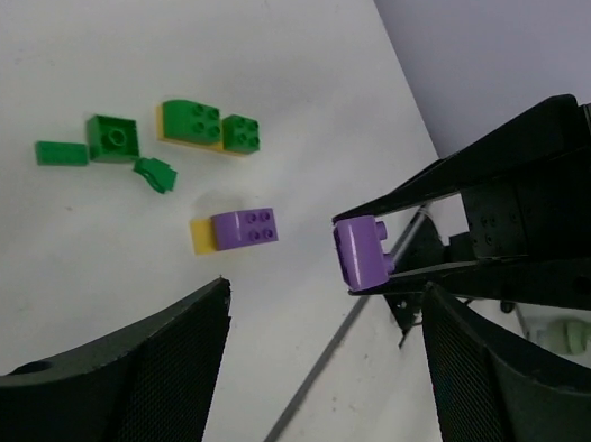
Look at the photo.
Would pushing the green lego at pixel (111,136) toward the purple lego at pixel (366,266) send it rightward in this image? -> Yes.
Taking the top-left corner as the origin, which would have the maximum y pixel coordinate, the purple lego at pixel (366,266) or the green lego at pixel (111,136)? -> The purple lego.
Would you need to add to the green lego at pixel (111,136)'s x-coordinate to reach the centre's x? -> Yes.
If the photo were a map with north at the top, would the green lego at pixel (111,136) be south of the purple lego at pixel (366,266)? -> No.
